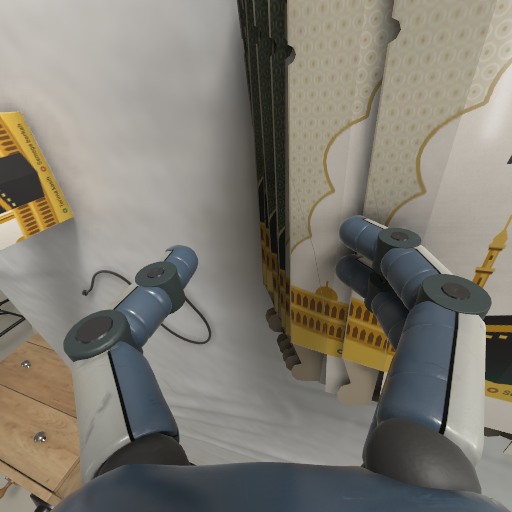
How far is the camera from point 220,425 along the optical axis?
0.480 metres

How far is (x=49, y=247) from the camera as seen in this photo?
1.096 ft

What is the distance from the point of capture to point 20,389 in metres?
1.157

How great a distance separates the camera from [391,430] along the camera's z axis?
4.4 centimetres

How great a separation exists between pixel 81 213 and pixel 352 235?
0.279 meters

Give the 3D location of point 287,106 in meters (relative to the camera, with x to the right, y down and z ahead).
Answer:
(0.013, -0.060, 0.105)

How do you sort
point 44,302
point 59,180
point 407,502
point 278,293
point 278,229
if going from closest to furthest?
1. point 407,502
2. point 278,229
3. point 278,293
4. point 59,180
5. point 44,302

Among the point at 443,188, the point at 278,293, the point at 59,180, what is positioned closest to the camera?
the point at 443,188

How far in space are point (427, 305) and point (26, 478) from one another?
1331 mm

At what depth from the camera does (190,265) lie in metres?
0.111

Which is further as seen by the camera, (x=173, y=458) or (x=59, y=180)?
(x=59, y=180)

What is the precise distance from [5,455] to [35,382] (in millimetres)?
296

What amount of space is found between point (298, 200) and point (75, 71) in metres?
0.191

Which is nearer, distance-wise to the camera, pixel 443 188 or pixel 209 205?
pixel 443 188

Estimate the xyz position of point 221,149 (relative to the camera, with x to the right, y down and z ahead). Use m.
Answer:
(-0.024, -0.073, 0.181)

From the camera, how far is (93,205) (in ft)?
0.846

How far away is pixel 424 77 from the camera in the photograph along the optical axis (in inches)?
3.13

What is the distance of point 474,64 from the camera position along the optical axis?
0.074 meters

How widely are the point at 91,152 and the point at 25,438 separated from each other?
51.00 inches

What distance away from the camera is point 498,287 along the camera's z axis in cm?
10.6

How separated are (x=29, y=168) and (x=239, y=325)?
246 mm

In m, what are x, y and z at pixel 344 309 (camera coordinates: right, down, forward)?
(0.049, 0.030, 0.146)

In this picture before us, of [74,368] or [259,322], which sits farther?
[259,322]
